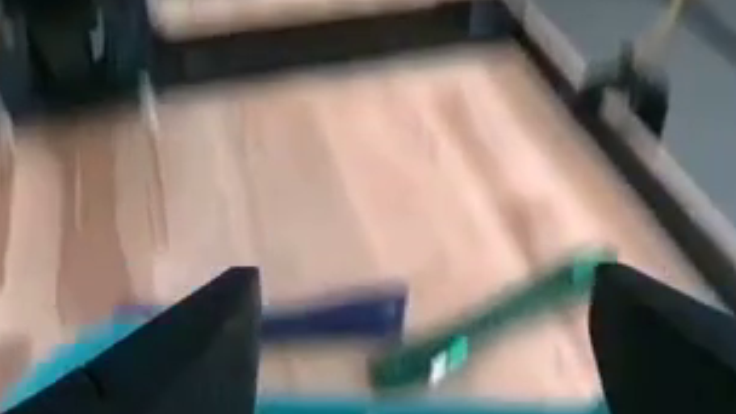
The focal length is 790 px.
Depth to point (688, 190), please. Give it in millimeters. 515 millimeters
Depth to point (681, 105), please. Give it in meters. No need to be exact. 2.07 meters
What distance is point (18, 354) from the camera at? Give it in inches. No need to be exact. 17 inches
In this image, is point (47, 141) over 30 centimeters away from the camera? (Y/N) Y
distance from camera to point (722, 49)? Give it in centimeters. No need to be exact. 227 centimeters
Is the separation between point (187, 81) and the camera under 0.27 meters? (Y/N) N
